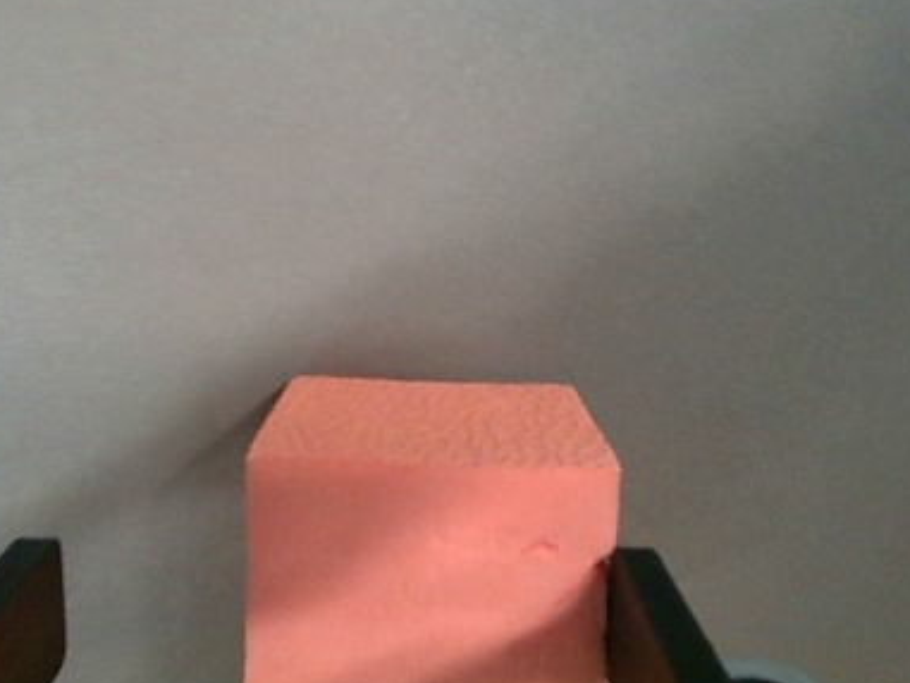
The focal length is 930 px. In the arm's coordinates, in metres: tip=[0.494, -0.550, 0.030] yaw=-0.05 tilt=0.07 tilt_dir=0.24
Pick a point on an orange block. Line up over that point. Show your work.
Orange block: at (433, 583)
Going straight down, the gripper lands at: (336, 598)
Gap right in the image ≈ 0.015 m
Gap up in the image ≈ 0.011 m
Image right, in the arm's axes = (cos(yaw), sin(yaw)) = (cos(-0.05), sin(-0.05)) = (0.999, -0.050)
Image up, in the arm's axes = (-sin(yaw), cos(yaw)) = (0.050, 0.999)
Move = gap right · image right + gap up · image up = 0.015 · (0.999, -0.050) + 0.011 · (0.050, 0.999) = (0.016, 0.010) m
Goal = tip + move = (0.494, -0.550) + (0.016, 0.010) = (0.510, -0.540) m
Length of the move = √(0.016² + 0.010²) = 0.019 m
Lined up already (within 0.02 m)? 0.019 < 0.02, so yes
